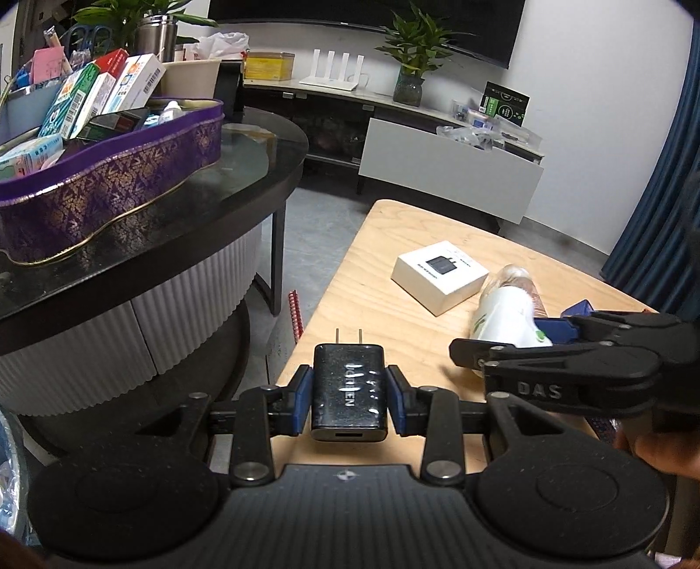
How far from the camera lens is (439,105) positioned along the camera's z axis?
124.3cm

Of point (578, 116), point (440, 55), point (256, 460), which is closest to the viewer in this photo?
point (256, 460)

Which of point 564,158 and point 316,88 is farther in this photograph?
point 564,158

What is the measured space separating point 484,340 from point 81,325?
0.33 m

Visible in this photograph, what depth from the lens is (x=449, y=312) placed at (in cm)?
28.1

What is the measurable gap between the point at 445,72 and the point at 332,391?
1494 mm

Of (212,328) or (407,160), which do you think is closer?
(212,328)

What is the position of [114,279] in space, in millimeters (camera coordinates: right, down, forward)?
(-149, -12, 168)

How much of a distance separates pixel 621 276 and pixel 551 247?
414mm

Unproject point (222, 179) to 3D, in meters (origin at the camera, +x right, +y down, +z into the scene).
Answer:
(-0.117, -0.111, 0.272)

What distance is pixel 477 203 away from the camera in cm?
103.8

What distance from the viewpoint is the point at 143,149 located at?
0.600 ft

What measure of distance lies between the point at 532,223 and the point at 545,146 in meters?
0.42

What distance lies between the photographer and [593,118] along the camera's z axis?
102.0cm

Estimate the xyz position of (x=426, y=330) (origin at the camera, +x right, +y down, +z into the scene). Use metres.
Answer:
(0.062, 0.025, 0.258)

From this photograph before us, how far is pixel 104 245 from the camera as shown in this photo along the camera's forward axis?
0.17 metres

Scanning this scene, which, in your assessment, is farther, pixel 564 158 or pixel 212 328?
pixel 564 158

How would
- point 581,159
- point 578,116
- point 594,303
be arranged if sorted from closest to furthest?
point 594,303 → point 578,116 → point 581,159

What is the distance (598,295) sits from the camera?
372mm

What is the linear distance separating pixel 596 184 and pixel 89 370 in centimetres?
190.7

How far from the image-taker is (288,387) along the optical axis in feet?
0.40

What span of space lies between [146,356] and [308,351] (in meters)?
0.21

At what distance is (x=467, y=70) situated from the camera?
109.6 centimetres
